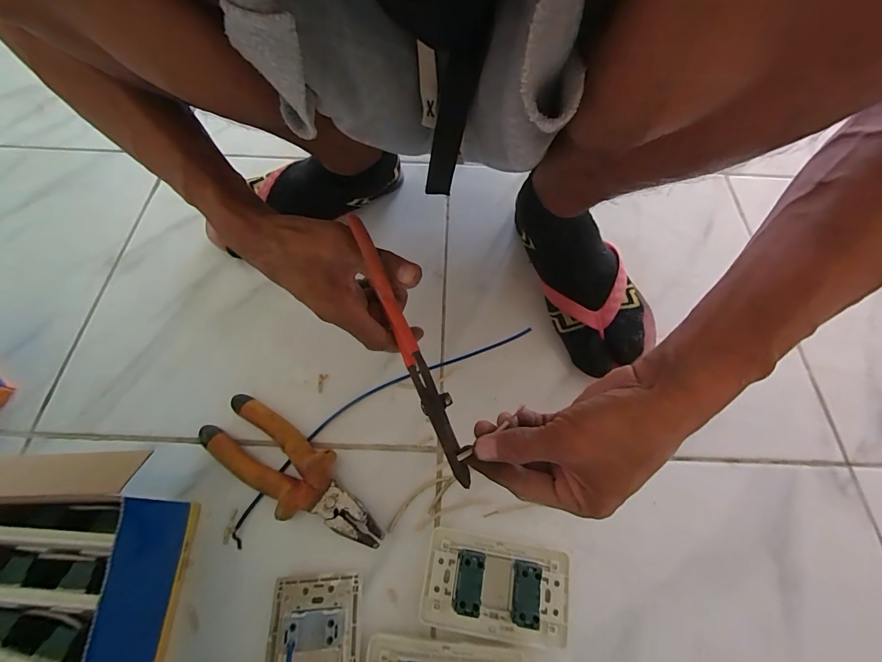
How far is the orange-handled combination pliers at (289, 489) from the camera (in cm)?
34.5
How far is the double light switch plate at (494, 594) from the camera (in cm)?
30.9
